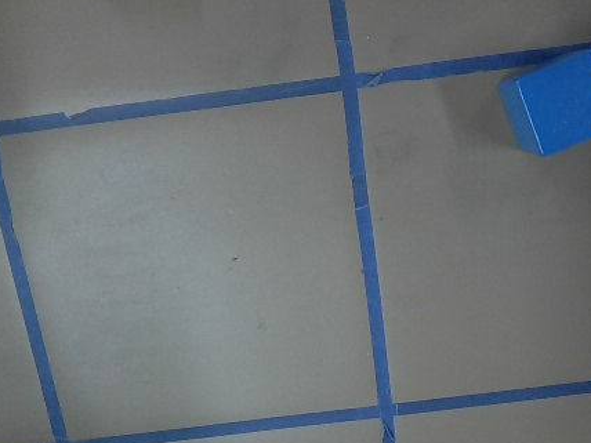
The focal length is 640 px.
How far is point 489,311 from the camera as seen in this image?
0.450m

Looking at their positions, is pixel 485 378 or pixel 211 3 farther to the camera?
pixel 485 378

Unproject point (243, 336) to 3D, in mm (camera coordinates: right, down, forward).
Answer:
(-38, 84, 468)

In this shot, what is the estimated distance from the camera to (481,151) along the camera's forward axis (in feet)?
1.408

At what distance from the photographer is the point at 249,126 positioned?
44.0cm

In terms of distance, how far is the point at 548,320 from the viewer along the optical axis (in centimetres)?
44.7

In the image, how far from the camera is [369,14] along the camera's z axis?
0.419 meters

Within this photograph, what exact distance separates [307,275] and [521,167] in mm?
167

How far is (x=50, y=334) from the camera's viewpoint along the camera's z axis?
1.575ft

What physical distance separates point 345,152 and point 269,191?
0.193 feet

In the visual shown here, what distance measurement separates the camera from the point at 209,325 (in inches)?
18.46

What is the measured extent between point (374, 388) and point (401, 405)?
0.024 metres

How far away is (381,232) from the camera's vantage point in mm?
446

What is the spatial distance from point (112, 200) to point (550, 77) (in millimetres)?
299

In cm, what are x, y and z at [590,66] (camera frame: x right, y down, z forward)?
(17.4, -9.2, 36.7)

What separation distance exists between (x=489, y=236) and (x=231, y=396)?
224mm

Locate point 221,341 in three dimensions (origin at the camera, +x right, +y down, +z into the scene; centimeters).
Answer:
(-5.4, 8.8, 47.1)

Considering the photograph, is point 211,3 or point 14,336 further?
point 14,336

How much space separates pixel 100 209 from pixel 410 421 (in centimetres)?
27.3

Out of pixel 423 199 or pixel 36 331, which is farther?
pixel 36 331

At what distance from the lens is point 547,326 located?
44.8 centimetres
